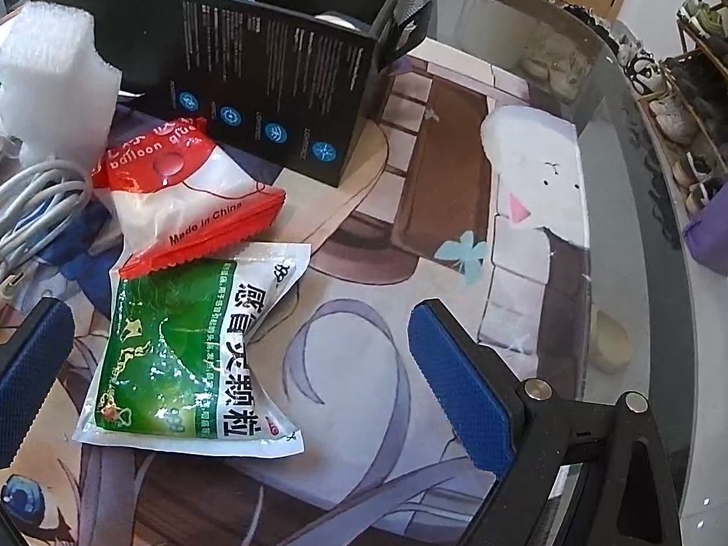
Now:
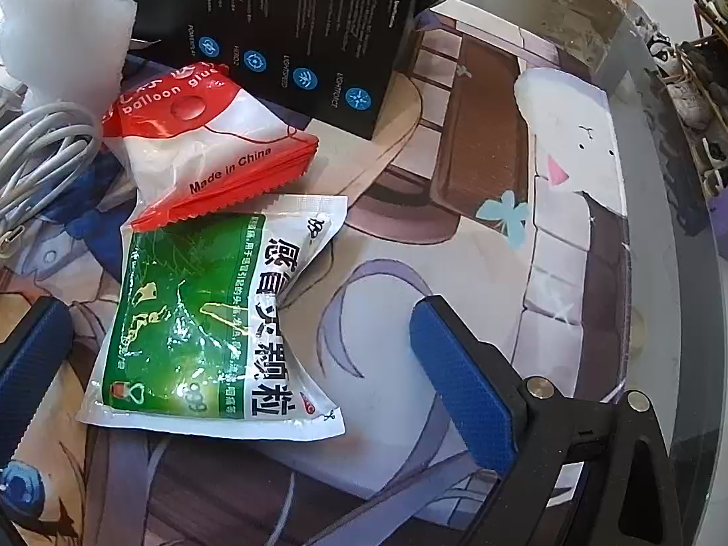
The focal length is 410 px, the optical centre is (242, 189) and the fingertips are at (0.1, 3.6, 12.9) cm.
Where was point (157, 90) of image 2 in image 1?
[141, 146]
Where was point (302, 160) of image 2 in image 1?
[270, 212]
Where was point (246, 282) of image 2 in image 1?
[218, 322]
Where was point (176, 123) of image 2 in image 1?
[157, 179]
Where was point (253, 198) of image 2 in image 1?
[226, 247]
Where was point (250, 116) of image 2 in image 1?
[223, 174]
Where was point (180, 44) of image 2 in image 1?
[162, 97]
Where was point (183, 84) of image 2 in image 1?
[164, 140]
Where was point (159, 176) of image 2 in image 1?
[143, 229]
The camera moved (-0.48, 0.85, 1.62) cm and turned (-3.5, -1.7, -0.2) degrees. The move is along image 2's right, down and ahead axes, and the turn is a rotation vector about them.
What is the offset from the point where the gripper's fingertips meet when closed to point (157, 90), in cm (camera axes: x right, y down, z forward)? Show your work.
In image 1: (141, 146)
Lens distortion: small
Without the rotation = (141, 146) rotated by (3.5, 1.7, 0.2) degrees = (153, 121)
Shift in y = 121 - 90 = 31 px
Pixels from centre = 121 - 189 = -68 px
Depth = (focal length * move down - pixels from centre * move ahead) / shift = (410 * 0.85 - (-68) * 1.62) / 31 = (348.5 - (-110.16)) / 31 = 458.66 / 31 = 14.8 cm
Right of the camera ≈ -3.2 cm
Down from the camera ≈ -3.7 cm
From the fingertips = (right, down, depth) - fingertips = (-3.2, -3.7, 14.8) - (0.1, 3.6, 12.9) = (-3.3, -7.3, 1.9) cm
Between the fingers? no
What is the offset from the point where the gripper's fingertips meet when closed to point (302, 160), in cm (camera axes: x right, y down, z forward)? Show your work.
In image 1: (270, 212)
Lens distortion: small
Without the rotation = (270, 212) rotated by (3.5, 1.7, 0.2) degrees = (282, 187)
Shift in y = 187 - 160 = 27 px
Pixels from centre = 187 - 189 = -2 px
Depth = (focal length * move down - pixels from centre * move ahead) / shift = (410 * 0.85 - (-2) * 1.62) / 27 = (348.5 - (-3.24)) / 27 = 351.74 / 27 = 13.0 cm
Right of the camera = (x - centre x) * depth / focal length = (302 - 242) * 13.0 / 410 = 1.9 cm
Down from the camera = (y - centre y) * depth / focal length = (160 - 189) * 13.0 / 410 = -0.9 cm
From the fingertips = (right, down, depth) - fingertips = (1.9, -0.9, 13.0) - (0.1, 3.6, 12.9) = (1.8, -4.5, 0.1) cm
Between the fingers? no
